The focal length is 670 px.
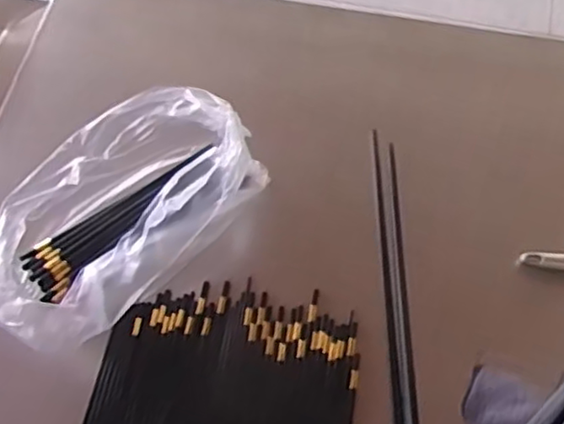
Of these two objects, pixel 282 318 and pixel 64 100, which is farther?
pixel 64 100

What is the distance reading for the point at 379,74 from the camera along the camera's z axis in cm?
94.2

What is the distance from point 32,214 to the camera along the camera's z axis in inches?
30.45

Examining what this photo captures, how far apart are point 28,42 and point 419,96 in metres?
0.55

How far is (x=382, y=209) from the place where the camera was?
1.339ft

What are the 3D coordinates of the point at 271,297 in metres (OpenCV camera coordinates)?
(-0.012, 0.098, 0.762)

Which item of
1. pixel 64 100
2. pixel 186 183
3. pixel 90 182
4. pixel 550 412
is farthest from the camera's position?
pixel 64 100

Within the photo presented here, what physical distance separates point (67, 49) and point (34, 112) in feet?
0.36

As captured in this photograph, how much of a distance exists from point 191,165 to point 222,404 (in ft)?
0.86

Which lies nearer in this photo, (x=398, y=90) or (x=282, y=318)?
(x=282, y=318)

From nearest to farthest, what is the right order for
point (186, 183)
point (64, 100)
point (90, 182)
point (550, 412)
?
point (550, 412), point (186, 183), point (90, 182), point (64, 100)

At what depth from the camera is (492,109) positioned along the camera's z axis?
3.055ft

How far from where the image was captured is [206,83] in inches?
36.30

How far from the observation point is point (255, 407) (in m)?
0.70

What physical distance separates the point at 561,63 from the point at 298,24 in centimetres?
36.5

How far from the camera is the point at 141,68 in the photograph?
90.8 centimetres

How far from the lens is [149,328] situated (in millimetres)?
743

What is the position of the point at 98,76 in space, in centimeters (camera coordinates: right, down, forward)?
(-24.4, -17.9, 89.5)

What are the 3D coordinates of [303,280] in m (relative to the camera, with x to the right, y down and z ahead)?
(0.025, 0.080, 0.772)

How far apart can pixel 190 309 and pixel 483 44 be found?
1.779ft

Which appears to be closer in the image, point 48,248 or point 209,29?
point 48,248

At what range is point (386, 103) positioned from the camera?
0.94 m

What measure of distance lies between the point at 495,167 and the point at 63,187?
568 mm
